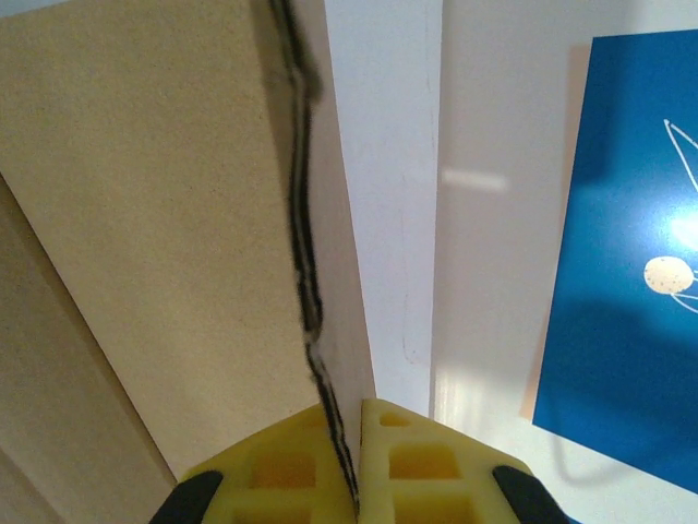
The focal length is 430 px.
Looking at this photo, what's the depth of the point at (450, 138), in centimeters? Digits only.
44.1
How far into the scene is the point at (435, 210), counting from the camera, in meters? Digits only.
0.468
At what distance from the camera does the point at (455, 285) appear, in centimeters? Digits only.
50.8
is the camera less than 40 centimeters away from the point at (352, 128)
yes
